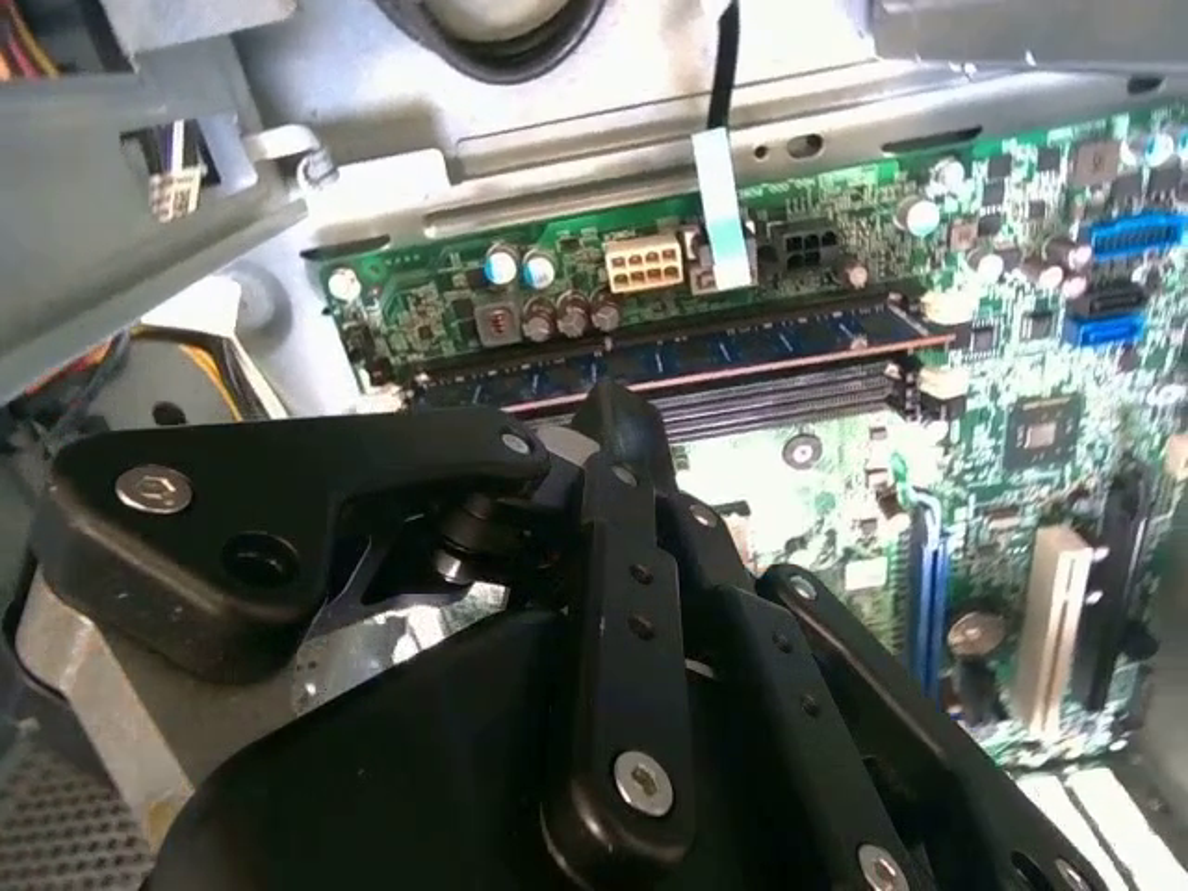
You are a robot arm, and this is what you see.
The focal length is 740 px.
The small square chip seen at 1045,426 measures 2.1 centimeters across.
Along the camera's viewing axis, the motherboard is 19.8 centimeters out.
